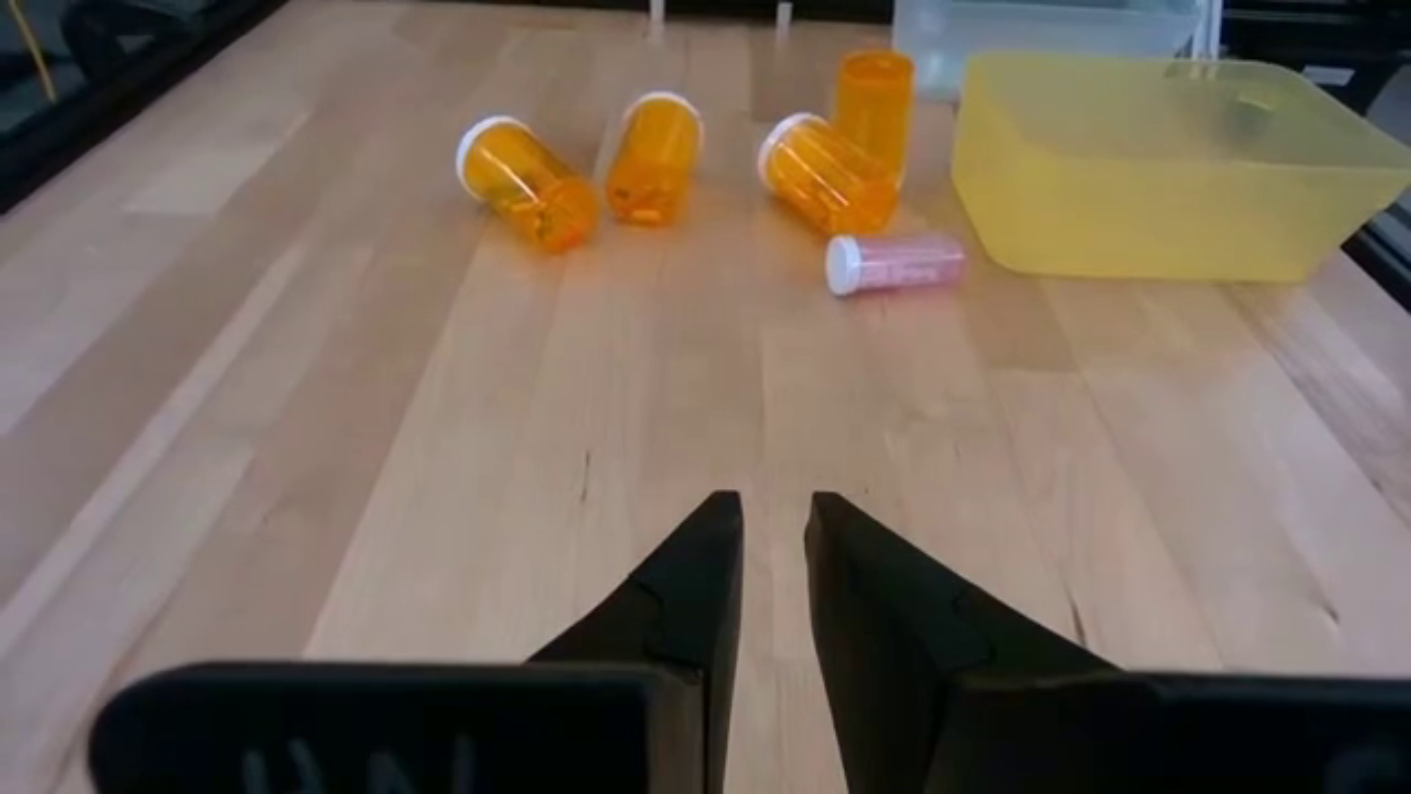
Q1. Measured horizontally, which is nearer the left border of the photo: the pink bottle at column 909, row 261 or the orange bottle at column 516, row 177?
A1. the orange bottle

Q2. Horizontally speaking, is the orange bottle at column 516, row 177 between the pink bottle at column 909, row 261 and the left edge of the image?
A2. yes

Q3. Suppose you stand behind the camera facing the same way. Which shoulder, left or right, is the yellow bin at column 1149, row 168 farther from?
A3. left

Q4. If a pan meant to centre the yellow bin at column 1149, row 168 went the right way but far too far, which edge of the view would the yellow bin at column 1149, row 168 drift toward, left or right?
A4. left

